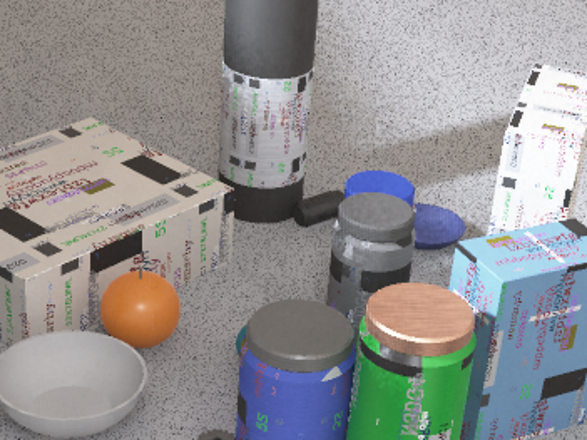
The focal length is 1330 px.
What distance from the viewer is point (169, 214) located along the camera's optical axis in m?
1.182

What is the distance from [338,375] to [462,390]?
0.091 m

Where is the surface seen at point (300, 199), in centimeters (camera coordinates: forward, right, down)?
(136.2, 0.7, -2.0)

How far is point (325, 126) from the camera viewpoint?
1.557 meters

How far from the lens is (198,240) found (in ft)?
4.007

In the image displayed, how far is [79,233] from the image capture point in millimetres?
1142

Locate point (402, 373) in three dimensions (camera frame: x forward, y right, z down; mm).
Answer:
(913, 75, 106)

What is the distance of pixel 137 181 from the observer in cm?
123.3

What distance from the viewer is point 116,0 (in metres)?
1.864

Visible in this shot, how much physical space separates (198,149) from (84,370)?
0.449 metres

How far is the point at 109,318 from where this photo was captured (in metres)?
1.110

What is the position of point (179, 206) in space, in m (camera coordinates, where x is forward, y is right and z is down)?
(1.196, -0.101, -0.012)

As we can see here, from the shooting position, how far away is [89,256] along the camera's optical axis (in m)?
1.119

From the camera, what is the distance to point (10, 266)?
1.088m

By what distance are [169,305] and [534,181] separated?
0.319 metres
